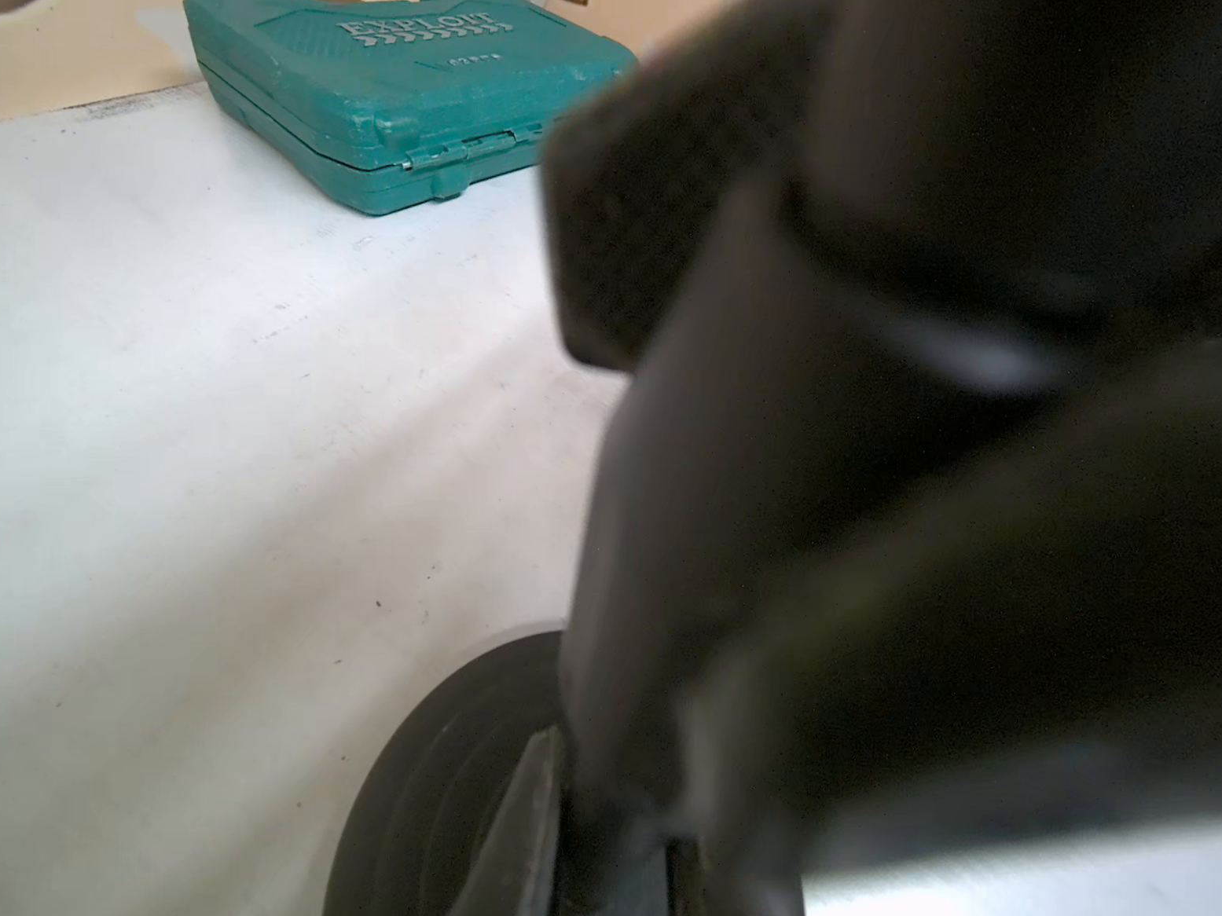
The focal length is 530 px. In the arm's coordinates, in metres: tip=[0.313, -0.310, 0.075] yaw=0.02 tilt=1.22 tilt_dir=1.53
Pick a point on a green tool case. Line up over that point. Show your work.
Green tool case: at (405, 99)
Going straight down, the gripper lands at: (579, 834)
Error right in the picture ≈ -0.112 m
Error up in the picture ≈ 0.293 m
Picture right, in the arm's axes = (cos(yaw), sin(yaw)) = (cos(0.02), sin(0.02)) = (1.000, 0.020)
Picture up, in the arm's axes = (-sin(yaw), cos(yaw)) = (-0.020, 1.000)
Move = error right * picture right + error up * picture up = -0.112 * (1.000, 0.020) + 0.293 * (-0.020, 1.000) = (-0.118, 0.291) m
New position = tip + move = (0.313, -0.310) + (-0.118, 0.291) = (0.195, -0.019) m
Length of the move = sqrt((-0.118)^2 + 0.291^2) = 0.314 m
Already lined up (within 0.02 m)? 0.314 >= 0.02, so no
